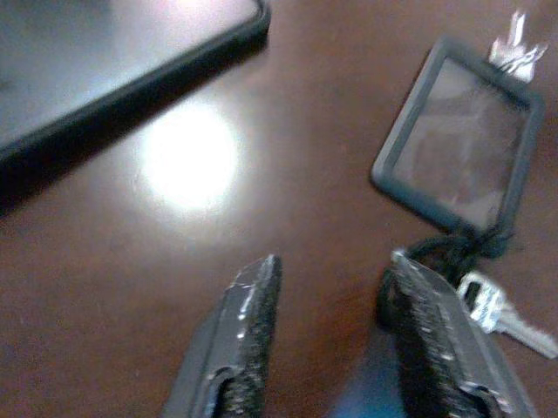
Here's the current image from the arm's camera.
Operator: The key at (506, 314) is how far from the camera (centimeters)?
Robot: roughly 12.7 centimeters
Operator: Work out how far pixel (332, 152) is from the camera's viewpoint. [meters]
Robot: roughly 0.147 meters
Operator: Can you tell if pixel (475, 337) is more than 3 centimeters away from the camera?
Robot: yes
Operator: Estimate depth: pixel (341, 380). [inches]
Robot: roughly 4.4 inches
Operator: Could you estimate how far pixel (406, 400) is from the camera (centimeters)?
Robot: roughly 7.9 centimeters
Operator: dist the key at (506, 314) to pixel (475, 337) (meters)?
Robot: roughly 0.072 meters
